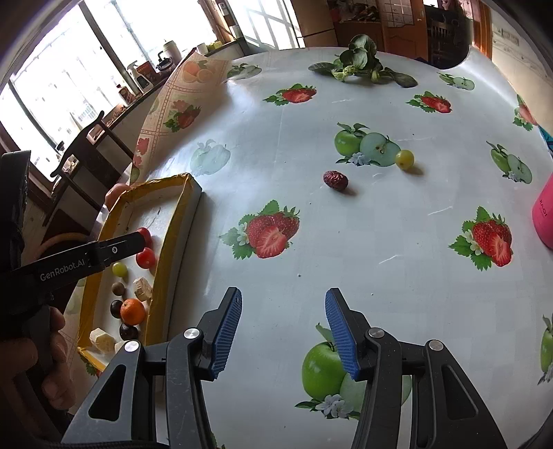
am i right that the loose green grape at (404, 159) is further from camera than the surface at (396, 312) yes
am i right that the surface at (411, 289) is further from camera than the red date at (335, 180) no
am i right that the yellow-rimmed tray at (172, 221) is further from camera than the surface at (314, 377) yes
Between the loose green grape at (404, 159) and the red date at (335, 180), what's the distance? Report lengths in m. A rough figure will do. Just about 0.09 m.
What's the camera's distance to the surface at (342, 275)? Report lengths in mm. The surface at (342, 275) sits about 184 mm away.
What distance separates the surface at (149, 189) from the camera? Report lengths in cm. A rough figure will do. Somewhere near 31 cm.
